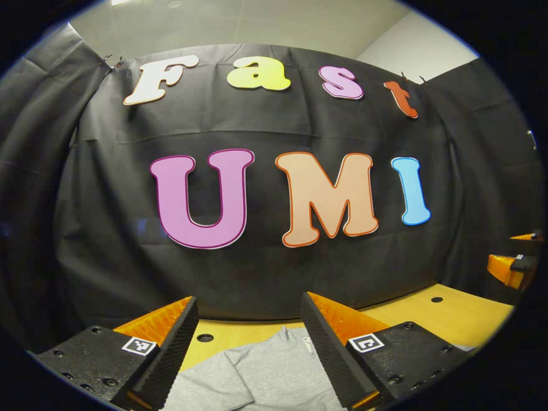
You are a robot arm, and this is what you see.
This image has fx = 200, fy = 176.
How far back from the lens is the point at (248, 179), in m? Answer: 0.578 m
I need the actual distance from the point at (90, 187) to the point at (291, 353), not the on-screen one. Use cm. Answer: 86.3 cm
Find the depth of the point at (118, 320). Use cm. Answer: 44.4 cm
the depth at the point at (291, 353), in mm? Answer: 381 mm
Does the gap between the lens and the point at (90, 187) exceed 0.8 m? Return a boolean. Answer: false
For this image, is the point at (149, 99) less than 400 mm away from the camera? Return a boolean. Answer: false
